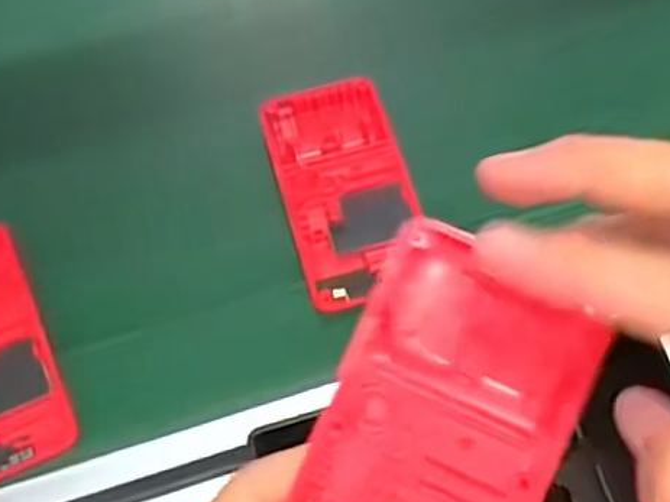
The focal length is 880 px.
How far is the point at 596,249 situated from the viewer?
191 mm

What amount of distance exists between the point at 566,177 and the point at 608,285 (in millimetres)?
34

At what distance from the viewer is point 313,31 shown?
132.6cm

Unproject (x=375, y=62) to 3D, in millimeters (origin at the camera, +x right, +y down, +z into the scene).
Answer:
(61, -283, 1322)

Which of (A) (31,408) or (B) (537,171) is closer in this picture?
(B) (537,171)

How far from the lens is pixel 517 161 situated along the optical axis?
21.6 cm

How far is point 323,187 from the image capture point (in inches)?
16.92

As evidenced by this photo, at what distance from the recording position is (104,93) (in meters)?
1.103

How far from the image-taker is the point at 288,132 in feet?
1.483

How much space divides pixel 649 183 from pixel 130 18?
99.3 centimetres

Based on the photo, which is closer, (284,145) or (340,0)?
(284,145)

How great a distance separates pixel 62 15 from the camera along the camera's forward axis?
41.47 inches

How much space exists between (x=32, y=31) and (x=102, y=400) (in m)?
0.462

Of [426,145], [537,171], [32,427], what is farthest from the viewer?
[426,145]

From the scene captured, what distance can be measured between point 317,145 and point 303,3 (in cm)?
91.6

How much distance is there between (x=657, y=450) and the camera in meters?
0.218

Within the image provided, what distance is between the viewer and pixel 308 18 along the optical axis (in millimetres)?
1318

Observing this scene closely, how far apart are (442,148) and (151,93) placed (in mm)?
425

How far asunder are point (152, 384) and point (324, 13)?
0.598 metres

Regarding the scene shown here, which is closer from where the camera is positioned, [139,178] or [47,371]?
[47,371]

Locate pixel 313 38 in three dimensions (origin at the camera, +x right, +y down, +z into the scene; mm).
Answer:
(-33, -322, 1332)

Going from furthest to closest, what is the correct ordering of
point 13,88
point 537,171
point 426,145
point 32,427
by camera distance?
point 426,145, point 13,88, point 32,427, point 537,171

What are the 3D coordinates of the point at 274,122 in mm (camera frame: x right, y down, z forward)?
(-31, -66, 451)
